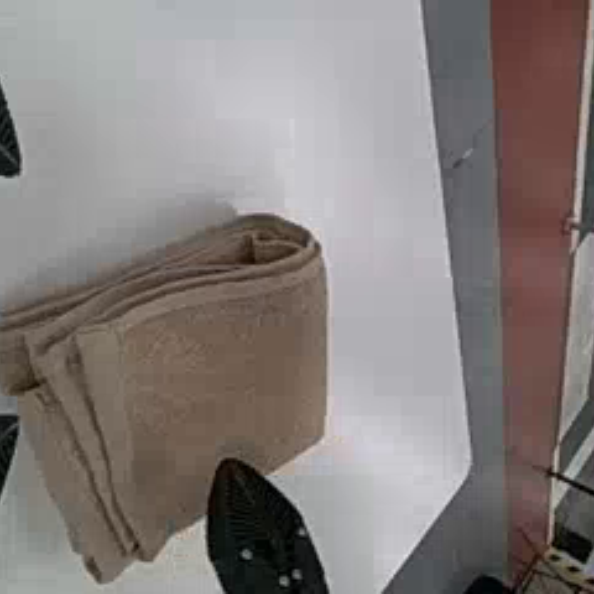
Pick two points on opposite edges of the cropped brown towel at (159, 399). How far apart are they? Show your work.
Physical span ≈ 18.8 cm
Opposite edges: (37, 455), (325, 324)
Apparent span = sqrt((325 - 37)^2 + (455 - 324)^2) = 316 px
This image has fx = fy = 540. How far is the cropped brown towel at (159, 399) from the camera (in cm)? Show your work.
Distance = focal length * physical span / apparent span = 540 * 18.8 / 316 = 32.1 cm
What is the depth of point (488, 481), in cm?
373.1
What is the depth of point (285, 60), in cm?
33.7
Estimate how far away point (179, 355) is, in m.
0.305
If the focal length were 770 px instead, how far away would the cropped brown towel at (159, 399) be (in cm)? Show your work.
Distance = focal length * physical span / apparent span = 770 * 18.8 / 316 = 45.8 cm
